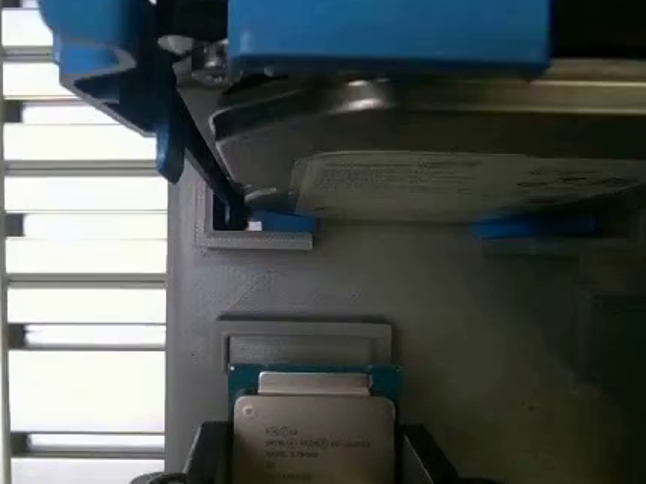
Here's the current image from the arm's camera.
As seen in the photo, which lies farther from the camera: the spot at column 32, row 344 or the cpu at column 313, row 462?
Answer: spot at column 32, row 344
